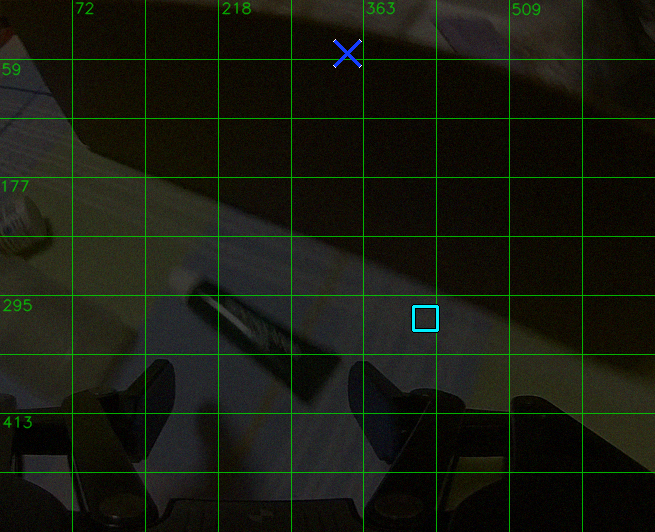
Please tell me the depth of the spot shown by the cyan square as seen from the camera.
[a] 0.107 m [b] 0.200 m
b
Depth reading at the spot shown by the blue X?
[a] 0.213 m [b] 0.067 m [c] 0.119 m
c
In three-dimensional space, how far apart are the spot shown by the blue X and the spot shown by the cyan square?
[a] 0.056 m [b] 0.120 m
b
